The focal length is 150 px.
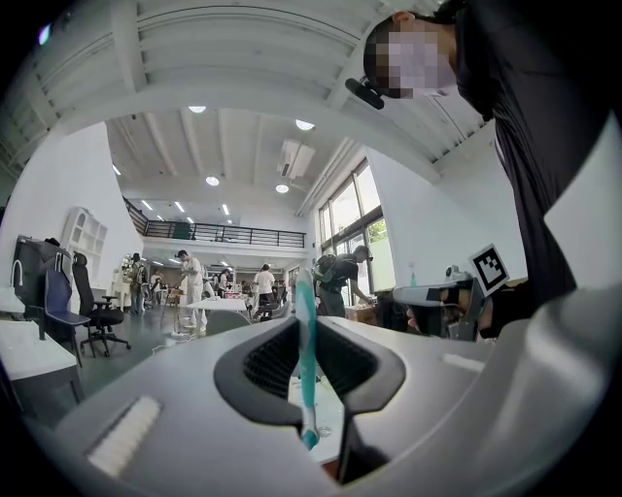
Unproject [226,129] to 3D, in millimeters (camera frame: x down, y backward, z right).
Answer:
(-4137, -3992, -2874)

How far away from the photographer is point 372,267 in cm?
364.4

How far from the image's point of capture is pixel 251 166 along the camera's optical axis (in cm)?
575.4

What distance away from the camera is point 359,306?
288.7cm

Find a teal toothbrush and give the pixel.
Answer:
(306, 360)

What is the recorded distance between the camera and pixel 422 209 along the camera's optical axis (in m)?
2.118

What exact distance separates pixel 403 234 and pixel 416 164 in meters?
1.338

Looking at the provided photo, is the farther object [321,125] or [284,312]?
[284,312]

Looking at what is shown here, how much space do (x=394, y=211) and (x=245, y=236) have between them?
5965mm

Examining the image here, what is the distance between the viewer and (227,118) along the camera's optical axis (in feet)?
11.845

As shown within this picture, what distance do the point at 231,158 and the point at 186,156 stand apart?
6.994 ft

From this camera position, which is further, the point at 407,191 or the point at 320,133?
the point at 320,133

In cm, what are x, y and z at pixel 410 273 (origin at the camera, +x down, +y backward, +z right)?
(50.4, -229.0, 185.0)

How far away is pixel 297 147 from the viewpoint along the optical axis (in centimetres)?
428.5

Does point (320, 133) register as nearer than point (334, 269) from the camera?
No

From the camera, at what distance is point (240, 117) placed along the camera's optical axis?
368.0 cm

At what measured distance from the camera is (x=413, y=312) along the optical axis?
0.691ft

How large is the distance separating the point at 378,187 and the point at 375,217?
31.76 inches
